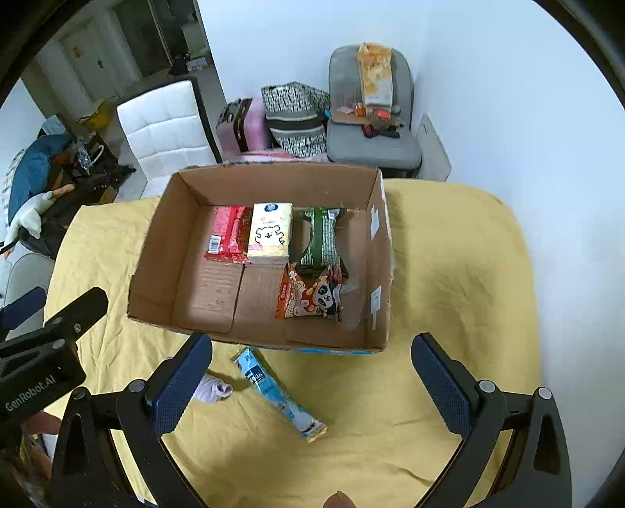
Query: Depth to the red packet at <227, 235>, please. I need it in centimeters.
Result: approximately 36.3 cm
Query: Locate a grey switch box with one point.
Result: The camera can't see the grey switch box from here.
